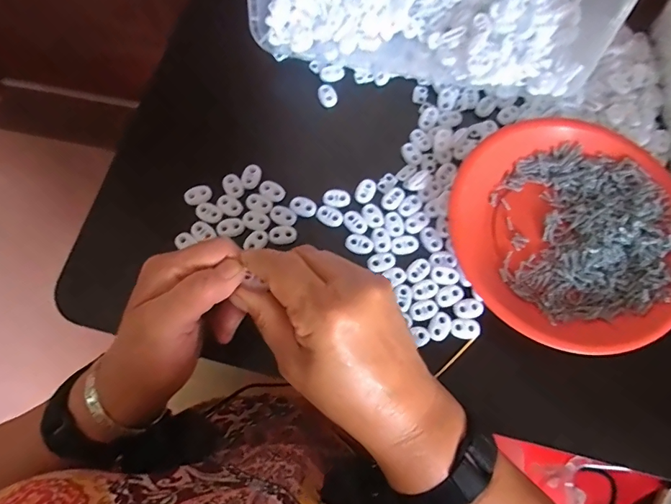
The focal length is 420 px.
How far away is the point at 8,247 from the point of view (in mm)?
1340

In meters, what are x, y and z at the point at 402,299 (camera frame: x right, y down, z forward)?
(0.054, 0.038, 0.339)

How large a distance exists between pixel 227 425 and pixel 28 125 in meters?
1.569

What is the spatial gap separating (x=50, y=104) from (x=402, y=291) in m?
1.534

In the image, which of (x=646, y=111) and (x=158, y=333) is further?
(x=646, y=111)

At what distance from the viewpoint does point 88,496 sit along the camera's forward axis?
0.225 metres

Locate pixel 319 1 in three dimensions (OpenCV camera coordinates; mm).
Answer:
(-15, -234, 398)

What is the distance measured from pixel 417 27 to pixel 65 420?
0.422m

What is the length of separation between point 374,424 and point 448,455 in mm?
47

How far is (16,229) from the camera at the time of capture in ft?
4.383

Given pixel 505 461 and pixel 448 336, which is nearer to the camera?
pixel 505 461

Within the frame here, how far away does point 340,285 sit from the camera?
0.216m

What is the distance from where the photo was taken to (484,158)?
1.170 ft

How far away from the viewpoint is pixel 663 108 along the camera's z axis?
1.280 feet

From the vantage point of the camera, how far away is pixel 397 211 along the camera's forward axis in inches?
14.31

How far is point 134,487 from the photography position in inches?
9.37

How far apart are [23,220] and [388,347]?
4.973ft

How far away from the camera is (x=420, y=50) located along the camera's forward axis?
40.8cm

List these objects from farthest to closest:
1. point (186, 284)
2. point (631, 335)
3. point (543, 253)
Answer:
point (543, 253)
point (631, 335)
point (186, 284)

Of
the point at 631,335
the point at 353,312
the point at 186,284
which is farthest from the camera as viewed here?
the point at 631,335

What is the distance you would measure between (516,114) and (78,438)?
0.426 meters

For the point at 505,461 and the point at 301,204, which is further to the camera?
the point at 301,204

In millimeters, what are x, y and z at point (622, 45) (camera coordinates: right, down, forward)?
(274, -197, 406)
